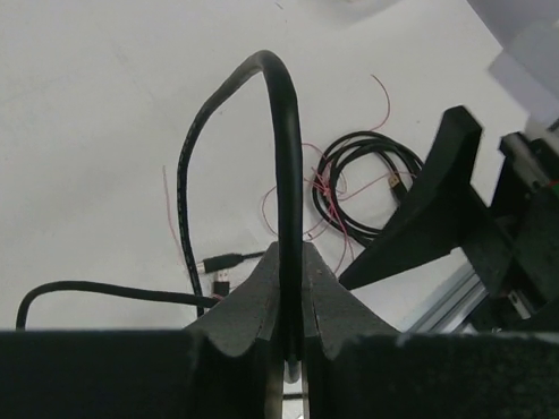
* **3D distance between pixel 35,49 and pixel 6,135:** 0.107 metres
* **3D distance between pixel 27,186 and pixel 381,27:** 0.501 metres
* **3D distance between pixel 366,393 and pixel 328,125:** 0.543 metres
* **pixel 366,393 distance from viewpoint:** 0.031 metres
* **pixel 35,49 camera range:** 0.487 metres
